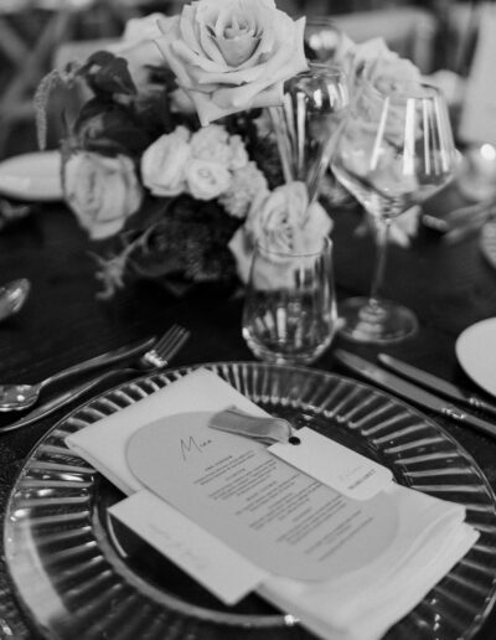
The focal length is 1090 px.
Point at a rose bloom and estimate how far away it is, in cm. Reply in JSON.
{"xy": [280, 225], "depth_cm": 86.6}
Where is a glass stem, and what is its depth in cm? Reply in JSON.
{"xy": [380, 259], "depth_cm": 94.1}
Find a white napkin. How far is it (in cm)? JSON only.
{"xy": [330, 597], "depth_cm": 60.3}
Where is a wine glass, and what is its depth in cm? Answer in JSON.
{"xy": [391, 182], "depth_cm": 87.9}
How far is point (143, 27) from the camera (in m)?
0.939
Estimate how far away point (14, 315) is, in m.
0.922
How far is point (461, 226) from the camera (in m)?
1.136
